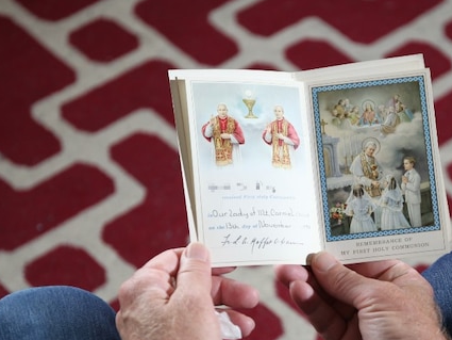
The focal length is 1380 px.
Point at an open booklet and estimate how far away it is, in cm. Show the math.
Pixel: (313, 162)
Edges: (179, 149), (440, 173)
Size in pixels = √((440 − 179)² + (173 − 149)²) = 262 px
Physical size ≈ 19.0 cm
Depth = focal length × physical size / size in pixels = 1380 × 19.0 / 262 = 100.1 cm
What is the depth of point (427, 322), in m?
0.933
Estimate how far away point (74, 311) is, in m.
0.925
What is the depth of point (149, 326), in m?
0.888
